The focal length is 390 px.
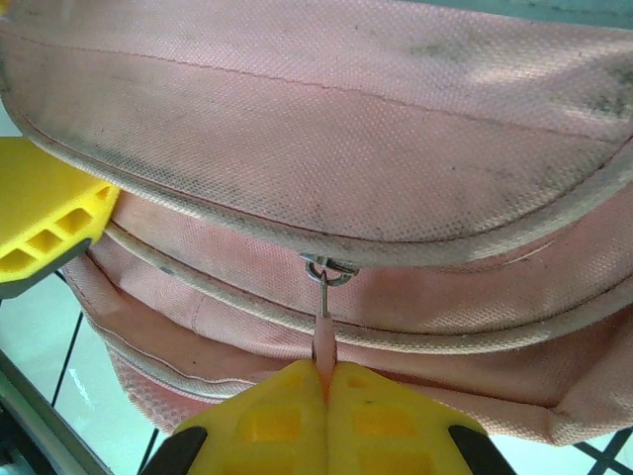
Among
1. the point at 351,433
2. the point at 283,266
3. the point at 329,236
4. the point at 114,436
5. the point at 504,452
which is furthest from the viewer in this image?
the point at 114,436

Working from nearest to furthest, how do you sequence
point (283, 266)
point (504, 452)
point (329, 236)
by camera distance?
1. point (329, 236)
2. point (283, 266)
3. point (504, 452)

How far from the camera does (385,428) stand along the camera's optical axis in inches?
2.80

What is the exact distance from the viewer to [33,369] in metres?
0.317

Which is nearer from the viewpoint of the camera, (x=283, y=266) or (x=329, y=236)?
(x=329, y=236)

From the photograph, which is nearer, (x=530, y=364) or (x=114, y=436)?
(x=530, y=364)

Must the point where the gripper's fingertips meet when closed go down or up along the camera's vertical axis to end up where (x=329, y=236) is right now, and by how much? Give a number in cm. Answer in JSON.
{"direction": "up", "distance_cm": 3.6}

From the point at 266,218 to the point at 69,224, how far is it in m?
0.093

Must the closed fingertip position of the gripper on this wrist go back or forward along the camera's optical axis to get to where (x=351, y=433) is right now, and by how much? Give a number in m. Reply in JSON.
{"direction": "back", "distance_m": 0.031}

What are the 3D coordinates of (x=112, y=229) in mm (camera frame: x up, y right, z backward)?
(5, -84, -160)

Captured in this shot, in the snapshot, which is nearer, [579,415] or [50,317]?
[579,415]

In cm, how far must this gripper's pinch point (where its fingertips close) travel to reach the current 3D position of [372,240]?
3.6

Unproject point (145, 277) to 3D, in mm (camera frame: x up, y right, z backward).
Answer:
(-15, -73, -166)

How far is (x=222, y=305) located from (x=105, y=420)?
7.98 inches

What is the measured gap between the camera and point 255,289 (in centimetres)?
13.6

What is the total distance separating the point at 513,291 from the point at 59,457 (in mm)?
357

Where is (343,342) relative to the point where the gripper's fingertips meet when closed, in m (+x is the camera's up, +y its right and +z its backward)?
(0.002, 0.007, -0.034)

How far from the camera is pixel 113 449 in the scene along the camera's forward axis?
0.276 metres

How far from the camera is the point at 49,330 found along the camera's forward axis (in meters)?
0.306

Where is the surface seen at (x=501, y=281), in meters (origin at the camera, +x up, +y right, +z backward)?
(-0.011, 0.052, -0.109)

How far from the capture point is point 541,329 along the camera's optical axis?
0.104 meters

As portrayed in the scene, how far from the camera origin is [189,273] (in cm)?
14.6

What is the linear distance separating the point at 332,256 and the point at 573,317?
66 millimetres

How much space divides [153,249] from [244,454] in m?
0.113

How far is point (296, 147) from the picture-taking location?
103 millimetres

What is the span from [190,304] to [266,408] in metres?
0.097

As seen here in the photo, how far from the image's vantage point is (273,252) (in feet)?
0.428
